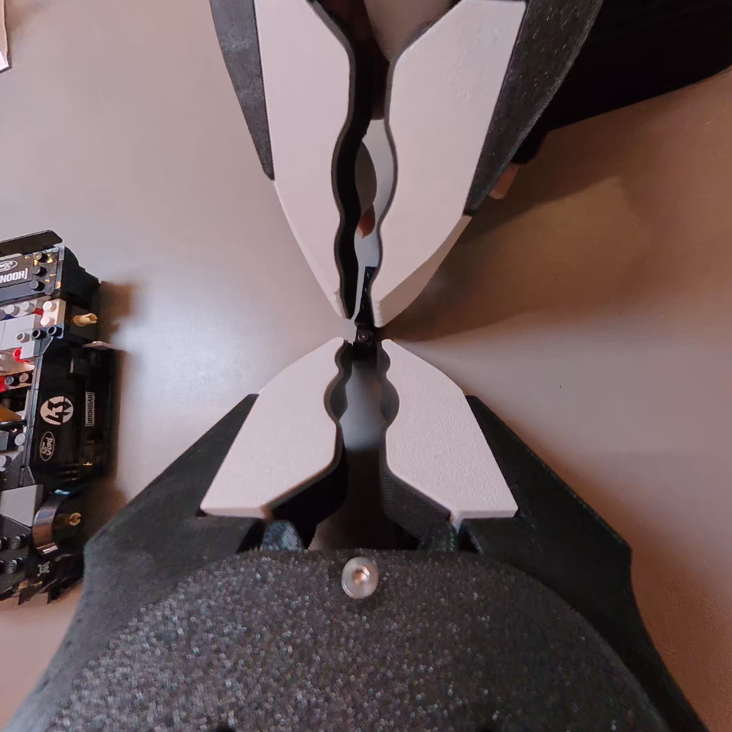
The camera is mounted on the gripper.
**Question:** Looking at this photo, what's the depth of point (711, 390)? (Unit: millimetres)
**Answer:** The depth is 126 mm.

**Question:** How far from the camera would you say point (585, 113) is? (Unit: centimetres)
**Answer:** It's about 16.1 cm away.

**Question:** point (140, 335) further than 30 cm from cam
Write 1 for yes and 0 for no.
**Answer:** 0

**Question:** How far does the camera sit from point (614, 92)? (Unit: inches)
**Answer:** The camera is 6.1 in from point (614, 92).

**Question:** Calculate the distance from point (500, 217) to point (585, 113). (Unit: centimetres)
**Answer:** It comes to 7.3 cm.

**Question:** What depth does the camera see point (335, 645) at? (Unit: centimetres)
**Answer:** Roughly 4.2 cm.

